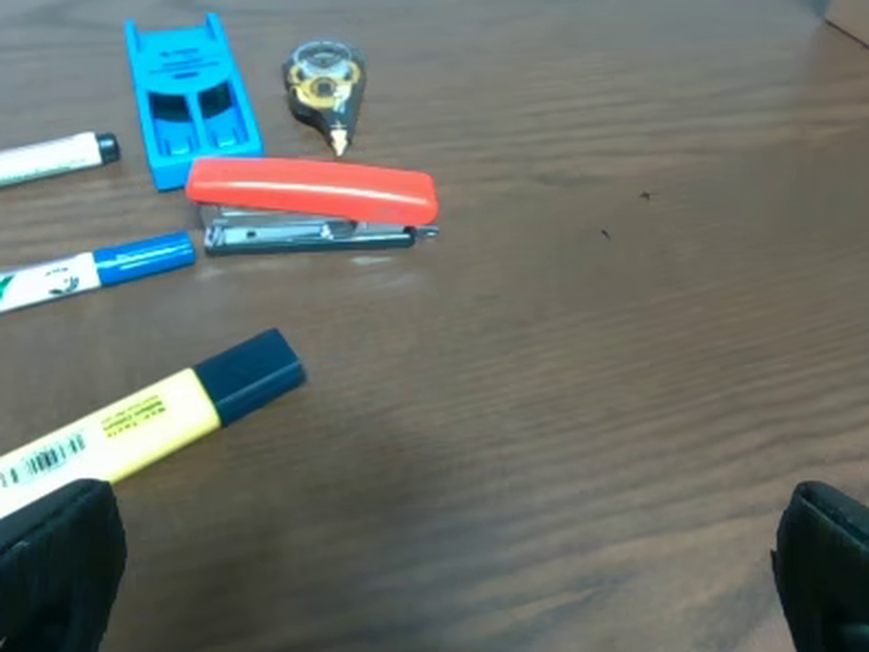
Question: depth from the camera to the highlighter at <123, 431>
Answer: 9.2 inches

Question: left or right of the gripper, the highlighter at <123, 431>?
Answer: Left

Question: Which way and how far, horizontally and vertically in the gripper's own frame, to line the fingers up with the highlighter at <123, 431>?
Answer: Left 4.1 inches, then down 3.1 inches

